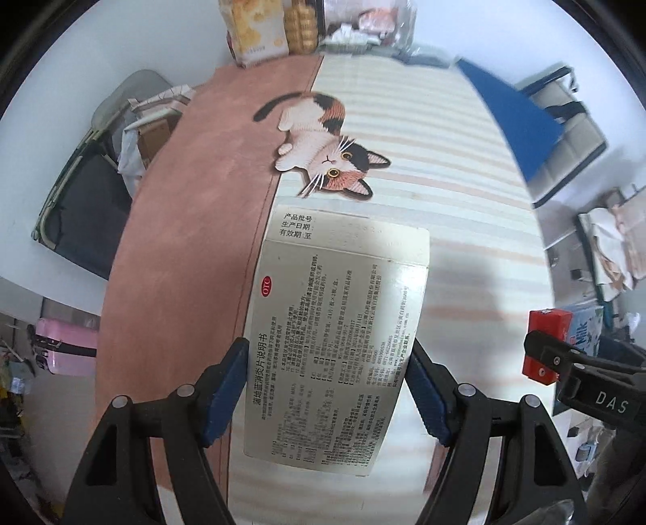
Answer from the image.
The camera sees the surface at (171, 292) at a depth of 325 millimeters.
Measured from the camera, the blue board near (508, 117) is 584 millimeters away.
The surface at (142, 391) is at a depth of 274 millimeters.
distance from the surface at (159, 276) to the blue board near (508, 117) is roughly 1132 millimeters
The image puts the surface at (324, 166) at a depth of 389 millimeters.
Straight-line distance, the surface at (171, 292) to the surface at (465, 104): 793 millimeters.
Between the surface at (465, 104) and the surface at (229, 251), the one that lies farther from the camera is the surface at (465, 104).
